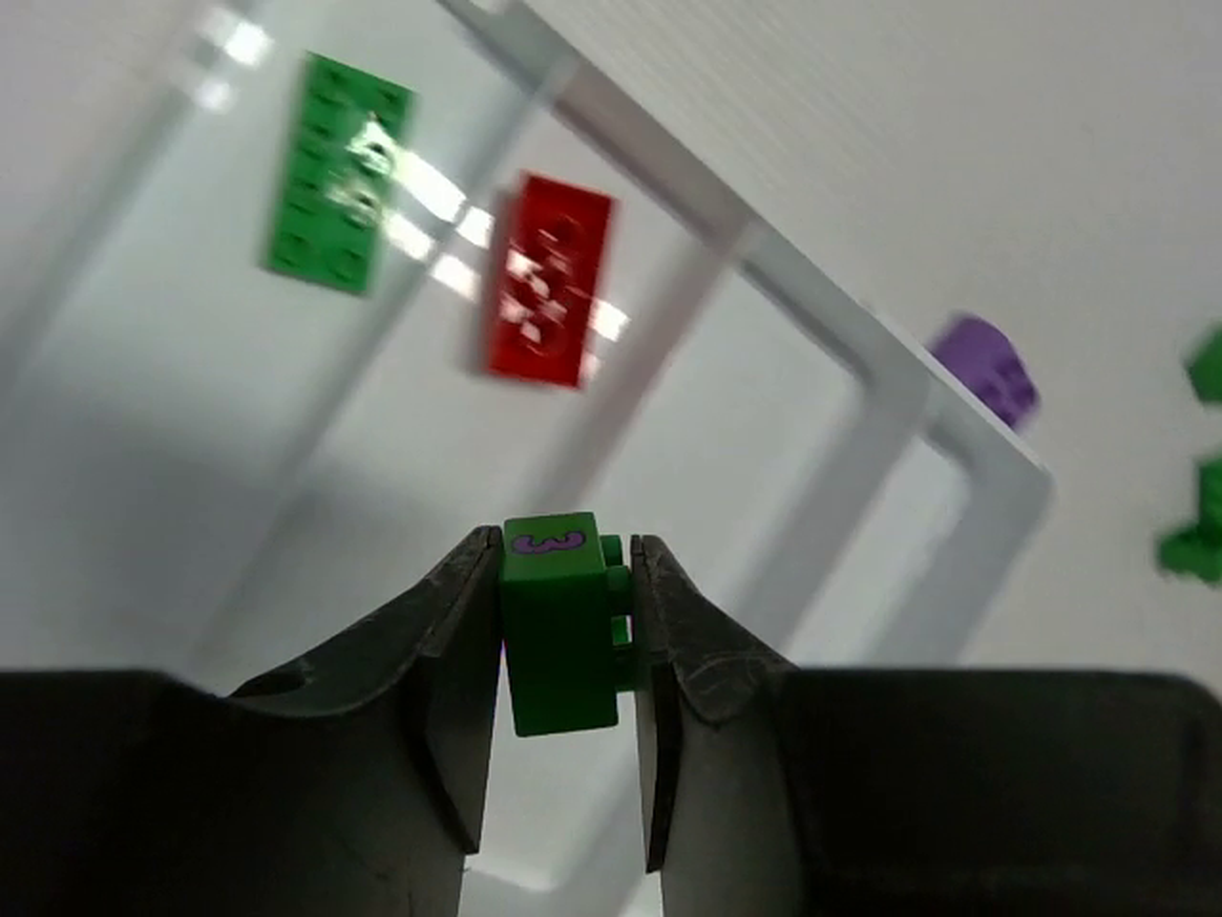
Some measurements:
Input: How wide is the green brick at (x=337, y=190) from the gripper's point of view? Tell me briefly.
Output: Around 3.1 cm across.
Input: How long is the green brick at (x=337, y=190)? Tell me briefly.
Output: Probably 6.4 cm.
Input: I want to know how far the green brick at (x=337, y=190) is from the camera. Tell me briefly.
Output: Somewhere near 22.4 cm.
